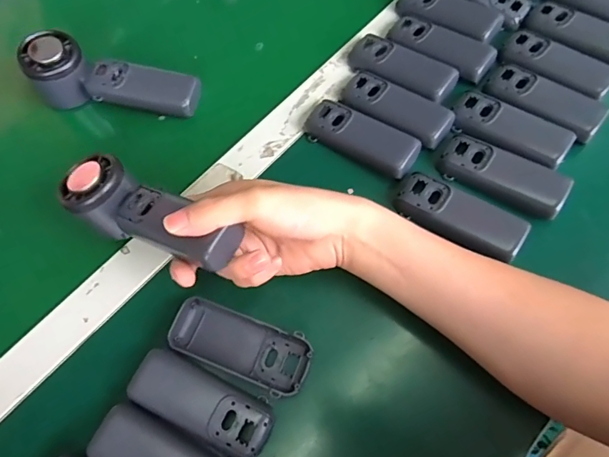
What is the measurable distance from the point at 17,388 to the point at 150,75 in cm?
29.3

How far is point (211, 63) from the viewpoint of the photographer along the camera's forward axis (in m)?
0.617

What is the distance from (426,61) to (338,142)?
0.387 feet

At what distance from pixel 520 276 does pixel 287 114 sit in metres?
0.253

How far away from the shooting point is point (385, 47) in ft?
1.457

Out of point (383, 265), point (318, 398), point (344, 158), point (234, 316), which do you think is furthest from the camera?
point (318, 398)

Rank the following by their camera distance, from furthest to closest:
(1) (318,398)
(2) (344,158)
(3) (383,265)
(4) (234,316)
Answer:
(1) (318,398)
(2) (344,158)
(4) (234,316)
(3) (383,265)

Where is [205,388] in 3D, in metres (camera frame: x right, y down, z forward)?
(-0.072, 0.117, 0.331)

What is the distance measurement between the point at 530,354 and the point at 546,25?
0.334m

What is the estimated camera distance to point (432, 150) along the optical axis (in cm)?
41.3

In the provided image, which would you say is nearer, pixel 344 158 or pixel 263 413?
pixel 263 413

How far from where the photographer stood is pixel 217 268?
0.311 metres

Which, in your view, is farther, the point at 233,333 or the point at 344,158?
the point at 344,158

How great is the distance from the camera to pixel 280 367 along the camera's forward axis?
0.347 m

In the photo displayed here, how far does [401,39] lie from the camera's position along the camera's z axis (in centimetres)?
44.8

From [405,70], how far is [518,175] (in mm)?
144

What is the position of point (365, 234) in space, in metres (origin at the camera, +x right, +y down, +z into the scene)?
(0.043, 0.004, 0.324)

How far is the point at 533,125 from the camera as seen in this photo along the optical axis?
0.402m

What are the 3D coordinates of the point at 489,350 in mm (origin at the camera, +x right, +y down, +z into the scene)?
(124, 82, 306)

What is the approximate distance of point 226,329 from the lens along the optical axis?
14.12 inches

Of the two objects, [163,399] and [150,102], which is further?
[150,102]

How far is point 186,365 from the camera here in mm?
337

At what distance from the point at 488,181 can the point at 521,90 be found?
10.2cm
